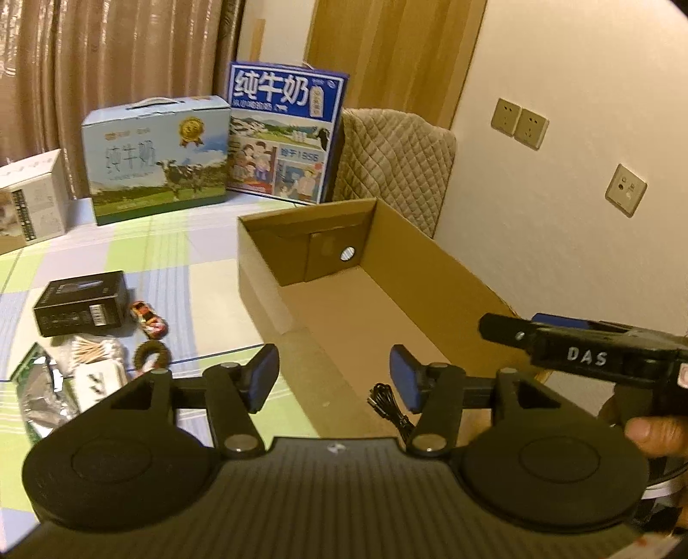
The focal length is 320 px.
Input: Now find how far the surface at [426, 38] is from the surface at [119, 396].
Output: 91.3 cm
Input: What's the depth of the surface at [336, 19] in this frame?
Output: 53.8 cm
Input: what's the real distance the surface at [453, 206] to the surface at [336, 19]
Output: 64.5 cm
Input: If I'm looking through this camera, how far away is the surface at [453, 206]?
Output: 94.8 cm
